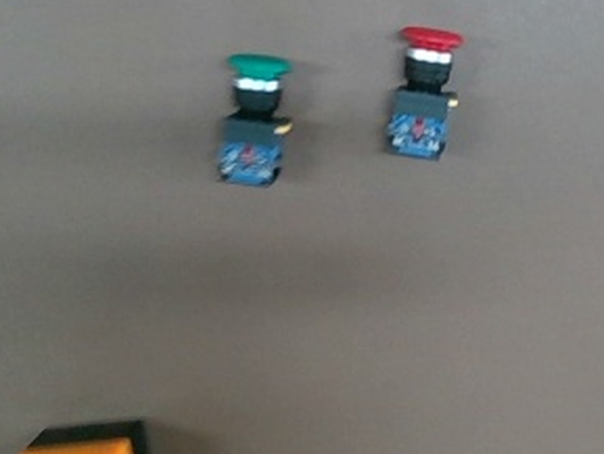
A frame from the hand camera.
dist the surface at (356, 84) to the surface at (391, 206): 0.083 m
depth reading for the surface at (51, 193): 0.565 m
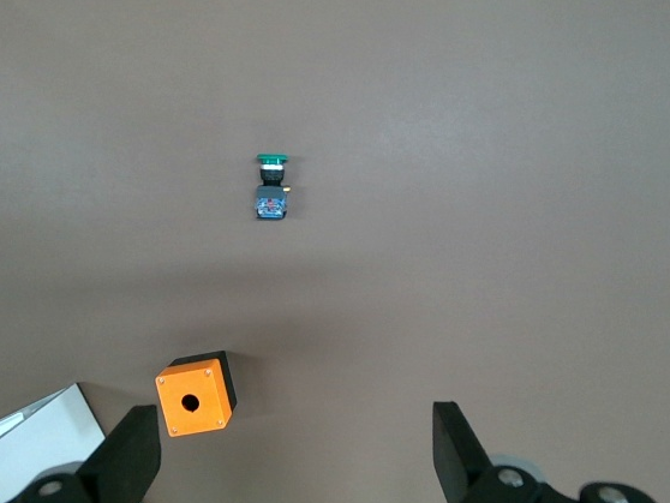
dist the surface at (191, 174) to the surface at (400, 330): 0.334 m
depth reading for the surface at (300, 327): 0.609 m
